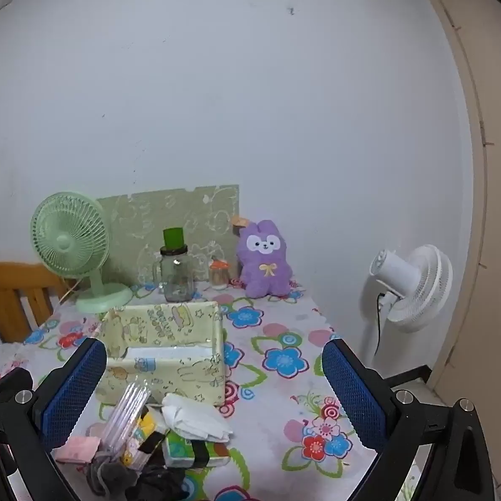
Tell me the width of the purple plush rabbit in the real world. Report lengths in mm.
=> 117 millimeters
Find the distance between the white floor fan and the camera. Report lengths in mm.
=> 583 millimeters
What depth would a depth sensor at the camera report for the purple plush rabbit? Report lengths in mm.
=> 661 millimeters
